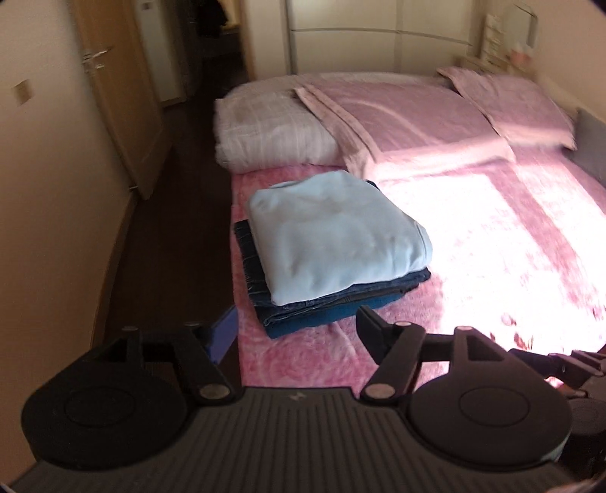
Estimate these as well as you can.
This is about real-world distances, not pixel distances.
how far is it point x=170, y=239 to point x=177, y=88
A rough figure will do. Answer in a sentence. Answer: Measured point to point, point x=170, y=239 and point x=177, y=88 are 201 cm apart.
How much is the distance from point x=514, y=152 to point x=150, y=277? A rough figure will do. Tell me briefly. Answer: The 3D distance between point x=514, y=152 and point x=150, y=277 comes to 167 cm.
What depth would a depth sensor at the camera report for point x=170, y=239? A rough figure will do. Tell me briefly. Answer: Judging by eye, point x=170, y=239 is 132 cm from the camera.
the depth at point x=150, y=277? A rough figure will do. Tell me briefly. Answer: From the lens, point x=150, y=277 is about 118 cm away.
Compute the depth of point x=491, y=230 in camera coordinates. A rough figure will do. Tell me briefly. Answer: The camera is separated from point x=491, y=230 by 65 cm.
